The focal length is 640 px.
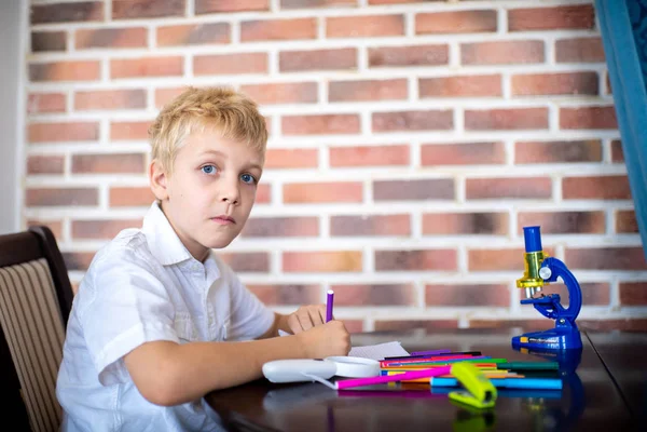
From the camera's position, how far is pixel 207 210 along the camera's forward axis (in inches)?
47.6

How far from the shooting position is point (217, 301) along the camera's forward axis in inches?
53.9

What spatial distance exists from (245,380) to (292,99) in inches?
39.2

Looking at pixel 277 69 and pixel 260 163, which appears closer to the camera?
pixel 260 163

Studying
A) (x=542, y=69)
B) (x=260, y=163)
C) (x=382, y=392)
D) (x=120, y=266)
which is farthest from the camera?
(x=542, y=69)

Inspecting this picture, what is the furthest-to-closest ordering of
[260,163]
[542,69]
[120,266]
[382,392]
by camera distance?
1. [542,69]
2. [260,163]
3. [120,266]
4. [382,392]

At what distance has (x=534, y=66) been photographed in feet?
5.65

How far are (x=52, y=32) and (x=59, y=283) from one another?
32.2 inches

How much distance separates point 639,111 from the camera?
4.97 feet

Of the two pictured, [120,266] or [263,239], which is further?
[263,239]

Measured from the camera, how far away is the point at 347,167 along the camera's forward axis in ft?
5.76

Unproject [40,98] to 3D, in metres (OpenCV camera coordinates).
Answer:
(-0.81, -0.33, 1.84)

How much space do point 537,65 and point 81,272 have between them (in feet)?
4.52

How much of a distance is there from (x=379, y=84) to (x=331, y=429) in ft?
3.90

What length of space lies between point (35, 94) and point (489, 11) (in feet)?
4.24

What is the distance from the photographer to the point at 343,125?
1759mm

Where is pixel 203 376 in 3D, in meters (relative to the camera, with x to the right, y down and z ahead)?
(-0.17, 0.23, 0.92)

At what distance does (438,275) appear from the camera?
174 cm

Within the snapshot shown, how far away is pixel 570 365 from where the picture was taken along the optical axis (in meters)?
1.07

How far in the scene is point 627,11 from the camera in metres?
1.55

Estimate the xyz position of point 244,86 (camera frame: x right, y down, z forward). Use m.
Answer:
(-0.22, -0.36, 1.79)

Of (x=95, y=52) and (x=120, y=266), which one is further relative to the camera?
(x=95, y=52)

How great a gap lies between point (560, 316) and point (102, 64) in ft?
4.53
